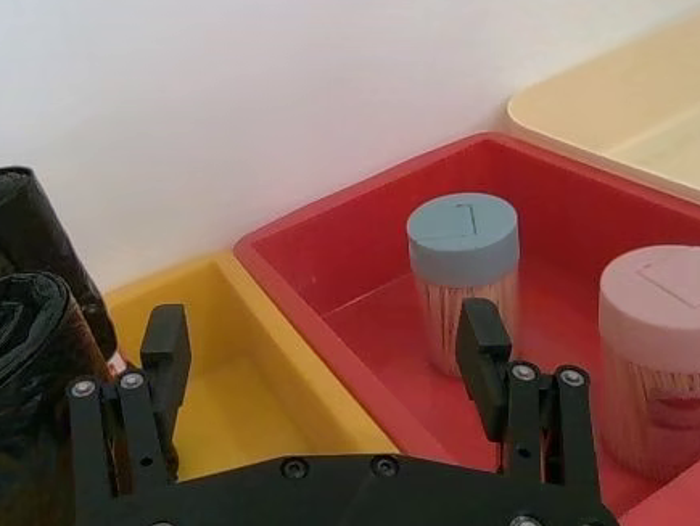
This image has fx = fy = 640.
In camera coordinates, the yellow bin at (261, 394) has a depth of 34.5 centimeters.
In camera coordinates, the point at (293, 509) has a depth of 10.7 centimeters.
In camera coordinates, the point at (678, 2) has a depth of 49.2 centimeters.
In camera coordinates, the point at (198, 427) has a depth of 33.1 centimeters.
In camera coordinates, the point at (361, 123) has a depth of 38.2 centimeters.
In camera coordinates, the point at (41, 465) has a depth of 13.6 centimeters.
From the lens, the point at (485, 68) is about 41.9 centimeters away.
